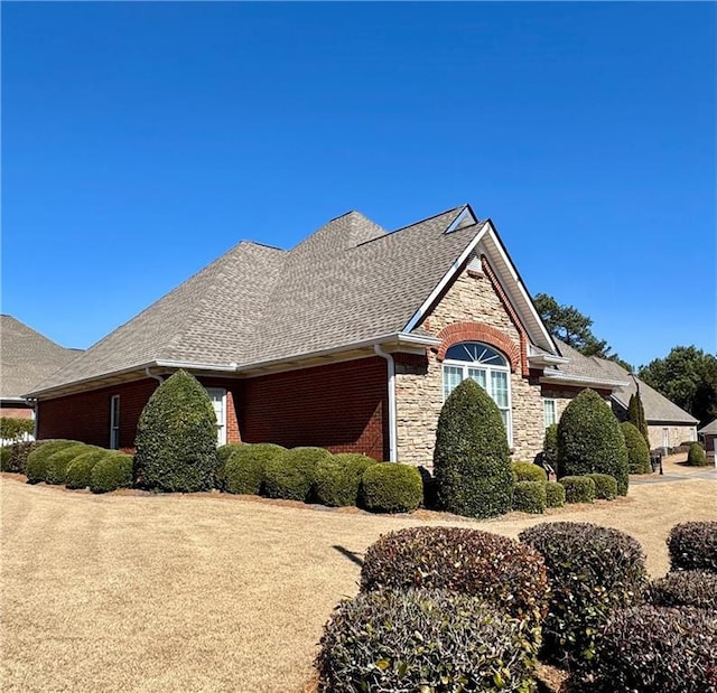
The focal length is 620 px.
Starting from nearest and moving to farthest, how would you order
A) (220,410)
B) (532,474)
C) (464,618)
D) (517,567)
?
(464,618)
(517,567)
(532,474)
(220,410)

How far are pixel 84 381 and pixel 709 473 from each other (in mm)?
26187

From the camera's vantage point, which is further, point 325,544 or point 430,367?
point 430,367

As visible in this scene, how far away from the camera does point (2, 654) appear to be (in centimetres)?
502

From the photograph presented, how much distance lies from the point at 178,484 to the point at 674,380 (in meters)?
66.9

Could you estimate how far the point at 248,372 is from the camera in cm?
1809

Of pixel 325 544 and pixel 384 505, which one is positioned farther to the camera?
pixel 384 505

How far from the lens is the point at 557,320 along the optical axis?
6650 cm

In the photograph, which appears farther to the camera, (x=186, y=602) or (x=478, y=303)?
(x=478, y=303)

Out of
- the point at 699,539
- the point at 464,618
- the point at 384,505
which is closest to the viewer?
the point at 464,618

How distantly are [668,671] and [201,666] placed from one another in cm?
343

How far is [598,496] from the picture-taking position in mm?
15227

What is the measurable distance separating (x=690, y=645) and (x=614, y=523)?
30.9ft

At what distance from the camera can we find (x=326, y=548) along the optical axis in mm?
8820

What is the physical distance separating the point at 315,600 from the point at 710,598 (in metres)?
3.77

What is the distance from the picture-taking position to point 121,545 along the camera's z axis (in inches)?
338

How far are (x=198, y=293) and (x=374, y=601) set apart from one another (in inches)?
739

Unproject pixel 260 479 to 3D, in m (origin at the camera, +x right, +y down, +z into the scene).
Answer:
(-2.25, 3.06, 14.25)

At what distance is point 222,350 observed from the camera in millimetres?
18359

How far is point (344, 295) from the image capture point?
17.9 m

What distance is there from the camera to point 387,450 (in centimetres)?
1429

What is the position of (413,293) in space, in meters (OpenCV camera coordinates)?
(1.37, -1.30, 15.29)

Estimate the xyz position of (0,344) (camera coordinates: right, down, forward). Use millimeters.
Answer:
(-22063, -138, 38219)
